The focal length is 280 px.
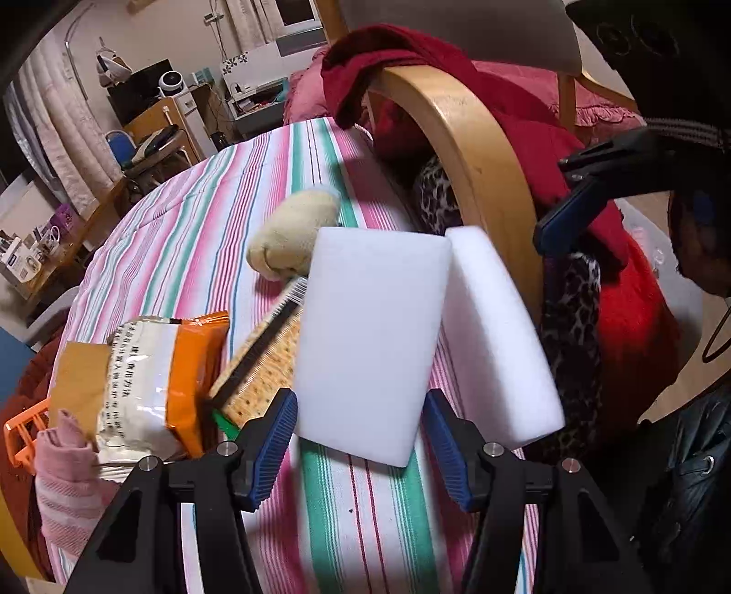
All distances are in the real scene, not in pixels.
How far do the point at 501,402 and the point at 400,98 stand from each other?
18.1 centimetres

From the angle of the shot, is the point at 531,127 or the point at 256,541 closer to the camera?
the point at 256,541

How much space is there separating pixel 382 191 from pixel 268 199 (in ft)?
0.409

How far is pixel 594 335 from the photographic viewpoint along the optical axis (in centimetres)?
14.9

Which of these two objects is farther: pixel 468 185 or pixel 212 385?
pixel 212 385

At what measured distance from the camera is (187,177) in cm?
41.7

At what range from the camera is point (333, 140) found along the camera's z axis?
336 mm

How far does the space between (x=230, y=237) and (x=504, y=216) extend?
0.245 meters

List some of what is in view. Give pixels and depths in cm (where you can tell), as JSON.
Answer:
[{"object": "cracker pack", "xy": [265, 361], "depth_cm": 14.4}, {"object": "striped tablecloth", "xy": [192, 237], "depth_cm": 27.7}, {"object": "rolled beige sock", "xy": [295, 232], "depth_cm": 16.8}, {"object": "orange snack packet", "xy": [165, 384], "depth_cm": 11.6}, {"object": "white sponge block", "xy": [370, 343], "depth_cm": 10.3}, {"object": "pink sock", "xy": [64, 457]}]

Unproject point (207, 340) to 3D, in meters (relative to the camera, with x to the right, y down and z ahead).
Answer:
(-0.094, 0.013, 0.155)

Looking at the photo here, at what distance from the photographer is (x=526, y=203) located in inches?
4.41

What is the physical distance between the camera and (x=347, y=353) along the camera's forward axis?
105 millimetres

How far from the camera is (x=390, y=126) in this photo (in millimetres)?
277

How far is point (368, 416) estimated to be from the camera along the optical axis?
0.332 ft

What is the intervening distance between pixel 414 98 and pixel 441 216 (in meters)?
0.084

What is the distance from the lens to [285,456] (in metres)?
0.131

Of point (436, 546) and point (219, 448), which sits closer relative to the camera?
point (219, 448)

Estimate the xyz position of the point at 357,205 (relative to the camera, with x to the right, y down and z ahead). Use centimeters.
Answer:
(-0.2, -10.0, 23.4)
